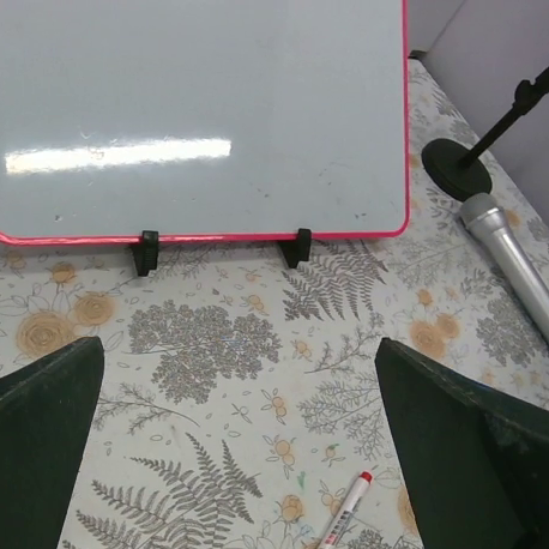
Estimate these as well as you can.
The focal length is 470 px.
(1) Which horizontal direction does the whiteboard @ (188, 120) take toward the marker @ (341, 522) in this image, right or left?
Solution: right
(2) So if the arm pushes the gripper 60 centimeters forward, do the fingertips end up past the whiteboard @ (188, 120) or not? Yes or no?
Solution: yes
